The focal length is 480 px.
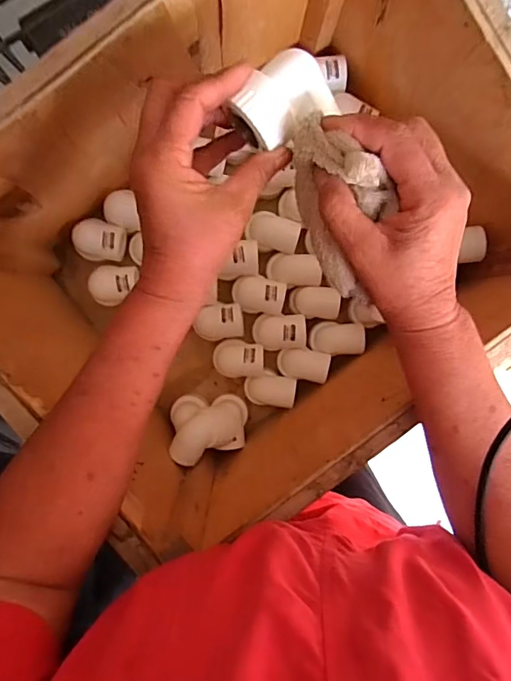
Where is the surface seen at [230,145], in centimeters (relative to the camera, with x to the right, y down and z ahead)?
(-1.6, -12.6, 32.1)

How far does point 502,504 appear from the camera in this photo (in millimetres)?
288

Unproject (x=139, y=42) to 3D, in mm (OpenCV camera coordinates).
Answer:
(-74, -191, 325)

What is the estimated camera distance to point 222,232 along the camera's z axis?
0.285 m

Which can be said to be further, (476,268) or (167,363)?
(476,268)

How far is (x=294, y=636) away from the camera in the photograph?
20.3cm

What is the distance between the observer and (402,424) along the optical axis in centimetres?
34.3

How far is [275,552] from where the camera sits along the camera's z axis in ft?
0.850

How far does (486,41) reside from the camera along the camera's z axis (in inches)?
12.30

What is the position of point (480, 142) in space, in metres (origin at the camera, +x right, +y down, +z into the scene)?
(0.178, -0.156, 0.384)

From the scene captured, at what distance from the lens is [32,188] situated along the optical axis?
407mm

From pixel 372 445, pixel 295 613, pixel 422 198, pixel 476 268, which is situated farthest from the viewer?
pixel 476 268

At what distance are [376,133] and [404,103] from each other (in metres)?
0.215

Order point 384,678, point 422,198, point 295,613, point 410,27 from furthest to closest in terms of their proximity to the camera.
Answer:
1. point 410,27
2. point 422,198
3. point 295,613
4. point 384,678

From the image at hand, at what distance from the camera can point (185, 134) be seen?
266 millimetres

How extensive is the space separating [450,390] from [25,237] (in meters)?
0.397

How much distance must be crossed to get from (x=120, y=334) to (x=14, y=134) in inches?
6.04

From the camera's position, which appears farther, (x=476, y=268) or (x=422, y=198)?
(x=476, y=268)

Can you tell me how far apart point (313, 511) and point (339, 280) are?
0.187 metres

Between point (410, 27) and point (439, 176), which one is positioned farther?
point (410, 27)

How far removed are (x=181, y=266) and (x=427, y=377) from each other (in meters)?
0.167

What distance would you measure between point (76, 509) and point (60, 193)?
290mm

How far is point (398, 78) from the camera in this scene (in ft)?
1.399
